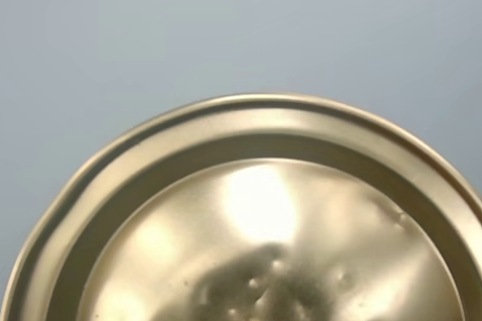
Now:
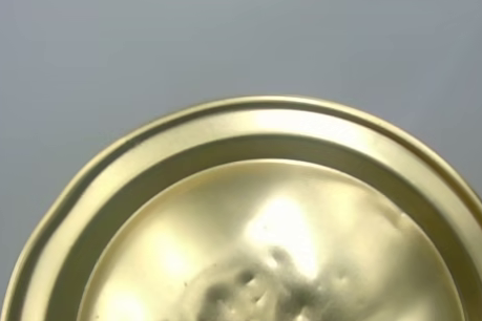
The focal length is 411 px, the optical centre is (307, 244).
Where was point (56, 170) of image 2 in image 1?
hidden
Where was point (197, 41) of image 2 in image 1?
hidden
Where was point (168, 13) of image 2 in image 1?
hidden
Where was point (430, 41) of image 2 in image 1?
[471, 162]
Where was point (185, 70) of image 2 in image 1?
hidden
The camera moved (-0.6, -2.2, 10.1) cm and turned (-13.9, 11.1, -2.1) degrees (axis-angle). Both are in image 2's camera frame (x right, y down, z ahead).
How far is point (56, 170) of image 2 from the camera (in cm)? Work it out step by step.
In image 1: hidden, so can't triangulate
Estimated depth ≈ 29.6 cm
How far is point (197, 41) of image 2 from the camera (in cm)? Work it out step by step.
In image 1: hidden, so can't triangulate
Estimated depth ≈ 29.1 cm
